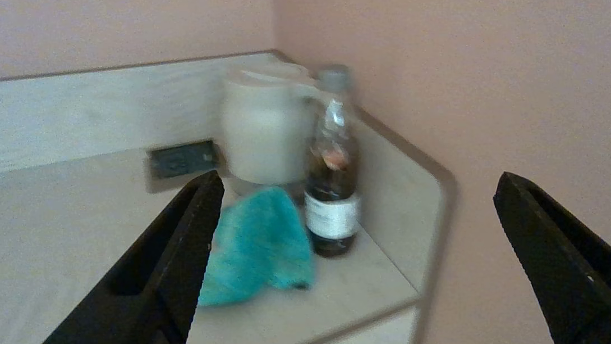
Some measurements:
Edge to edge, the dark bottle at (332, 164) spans 2.1in.
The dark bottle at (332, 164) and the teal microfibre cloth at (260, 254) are 5.2in apart.
